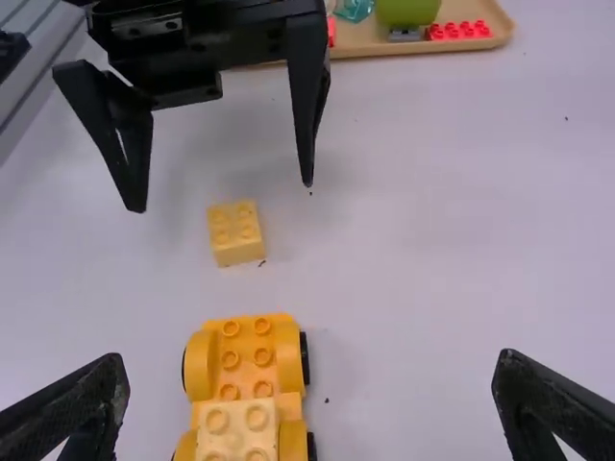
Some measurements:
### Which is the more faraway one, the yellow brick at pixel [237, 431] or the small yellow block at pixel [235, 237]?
small yellow block

